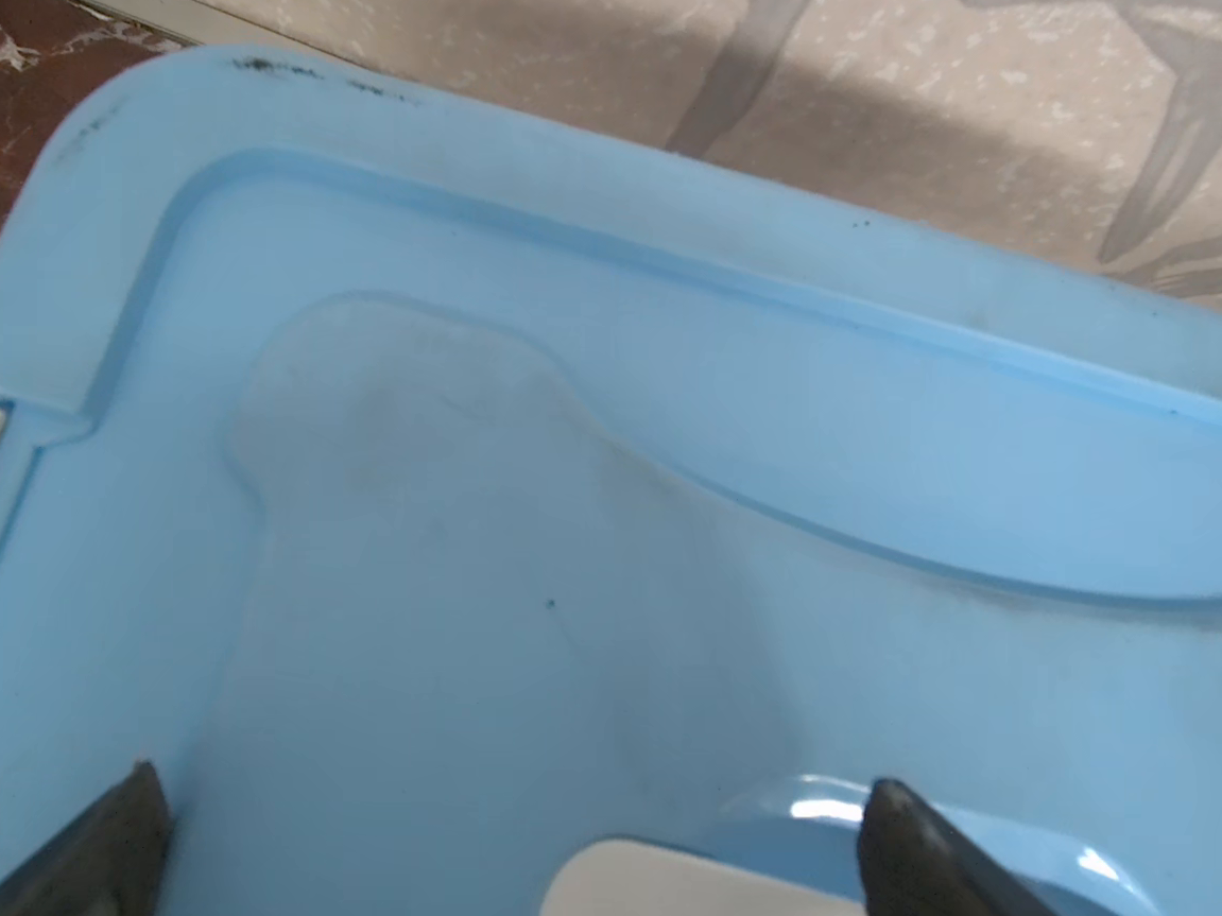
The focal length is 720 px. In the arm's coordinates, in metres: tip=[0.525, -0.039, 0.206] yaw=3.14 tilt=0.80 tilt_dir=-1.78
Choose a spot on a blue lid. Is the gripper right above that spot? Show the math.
Blue lid: pixel (595, 501)
Spot straight below the gripper: (486, 812)
Gap right in the picture ≈ 0.019 m
Gap up in the picture ≈ 0.043 m
Picture right, in the arm's axes = (cos(yaw), sin(yaw)) = (cos(3.14), sin(3.14)) = (-1.000, 0.002)
Picture up, in the arm's axes = (-sin(yaw), cos(yaw)) = (-0.002, -1.000)
Move = gap right · picture right + gap up · picture up = 0.019 · (-1.000, 0.002) + 0.043 · (-0.002, -1.000) = (-0.019, -0.043) m
New position = tip + move = (0.525, -0.039) + (-0.019, -0.043) = (0.506, -0.082) m
Length of the move = √((-0.019)² + (-0.043)²) = 0.047 m
Lined up (within 0.02 m)? 0.047 ≥ 0.02, so no
